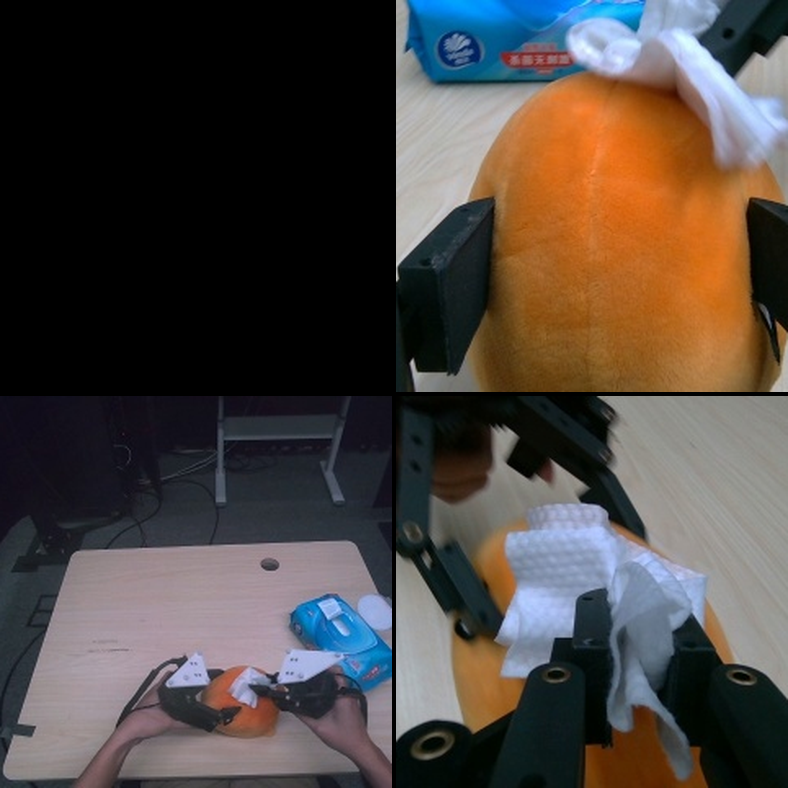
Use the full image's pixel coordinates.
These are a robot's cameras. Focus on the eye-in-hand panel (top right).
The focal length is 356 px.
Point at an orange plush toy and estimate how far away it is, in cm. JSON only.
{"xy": [612, 245], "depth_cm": 7.3}
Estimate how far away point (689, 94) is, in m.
0.080
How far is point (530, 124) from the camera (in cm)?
8.7
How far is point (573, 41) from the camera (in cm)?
9.7
